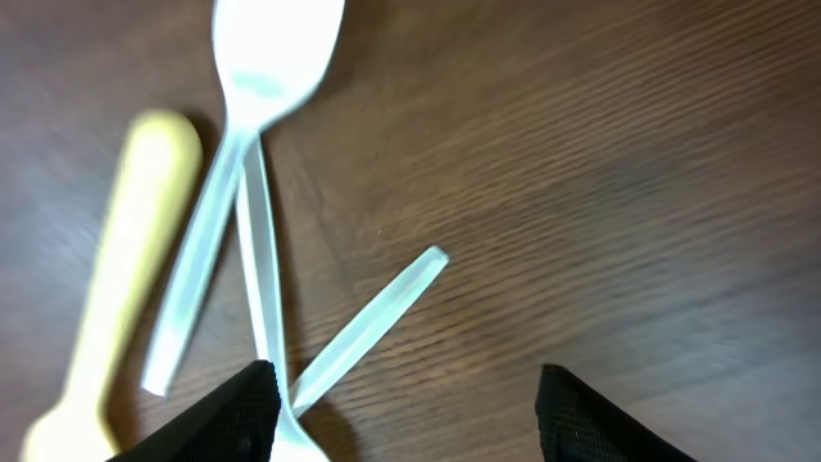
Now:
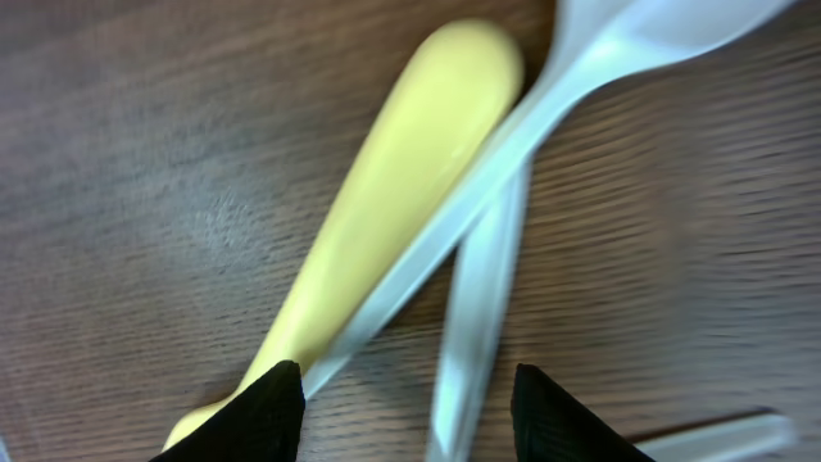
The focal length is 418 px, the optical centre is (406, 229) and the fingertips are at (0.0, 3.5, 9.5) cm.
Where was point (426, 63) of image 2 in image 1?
[136, 139]
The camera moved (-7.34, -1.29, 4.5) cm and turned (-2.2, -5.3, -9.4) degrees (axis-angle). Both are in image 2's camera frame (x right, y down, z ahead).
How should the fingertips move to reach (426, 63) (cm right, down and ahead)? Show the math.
In image 1: (136, 139)
Lens distortion: small
Corrected for the turn = (136, 139) rotated by (2.2, 5.3, 9.4) degrees = (204, 89)
Disparity in x = 204 − 426 = -222 px
Pixels from centre = 204 − 406 = -202 px
Depth = (focal length × move right − pixels from centre × move ahead) ÷ disparity = (418 × (-7.34) − (-202) × 4.5) ÷ (-222) = (-3068.12 − (-909)) ÷ (-222) = -2159.12 ÷ (-222) = 9.7 cm
Right of the camera = (x − centre x) × depth ÷ focal length = (426 − 406) × 9.7 ÷ 418 = 0.5 cm
Down from the camera = (y − centre y) × depth ÷ focal length = (63 − 229) × 9.7 ÷ 418 = -3.9 cm
Offset = (right, down, depth) − fingertips = (0.5, -3.9, 9.7) − (0.0, 3.5, 9.5) = (0.5, -7.4, 0.2) cm
Between the fingers? no
